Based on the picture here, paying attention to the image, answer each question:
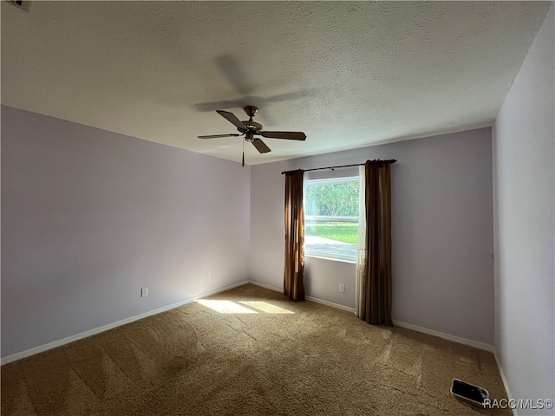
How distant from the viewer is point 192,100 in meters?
1.91

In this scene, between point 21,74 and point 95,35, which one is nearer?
point 95,35

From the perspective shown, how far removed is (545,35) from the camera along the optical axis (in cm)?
109

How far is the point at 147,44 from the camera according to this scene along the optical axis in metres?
1.28

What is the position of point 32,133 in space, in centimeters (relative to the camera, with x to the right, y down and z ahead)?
(-250, -76, 220)

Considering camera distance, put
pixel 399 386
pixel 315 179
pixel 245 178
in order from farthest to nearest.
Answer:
1. pixel 245 178
2. pixel 315 179
3. pixel 399 386

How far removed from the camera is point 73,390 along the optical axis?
1773 mm

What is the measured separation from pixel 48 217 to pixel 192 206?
1662 mm

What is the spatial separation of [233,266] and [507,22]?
433cm

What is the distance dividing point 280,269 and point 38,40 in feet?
12.6

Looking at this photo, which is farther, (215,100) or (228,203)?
(228,203)

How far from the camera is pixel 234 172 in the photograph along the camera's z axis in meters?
4.27

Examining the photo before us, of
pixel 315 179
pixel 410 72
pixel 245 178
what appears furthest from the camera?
pixel 245 178

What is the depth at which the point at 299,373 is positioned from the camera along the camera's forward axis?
2.00 metres

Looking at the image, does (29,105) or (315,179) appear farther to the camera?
(315,179)

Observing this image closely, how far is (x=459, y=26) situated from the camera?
112cm

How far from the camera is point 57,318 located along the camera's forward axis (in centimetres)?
234

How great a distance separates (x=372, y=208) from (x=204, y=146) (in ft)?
8.58

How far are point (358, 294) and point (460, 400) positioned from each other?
1426 millimetres

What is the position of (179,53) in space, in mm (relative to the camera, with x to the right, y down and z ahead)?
(-608, -965, 1346)

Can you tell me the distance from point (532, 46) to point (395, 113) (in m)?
0.95

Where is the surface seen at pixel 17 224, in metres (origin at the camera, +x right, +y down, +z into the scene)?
(-2.55, 0.17, 2.12)

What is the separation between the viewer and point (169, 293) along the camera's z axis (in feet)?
10.8
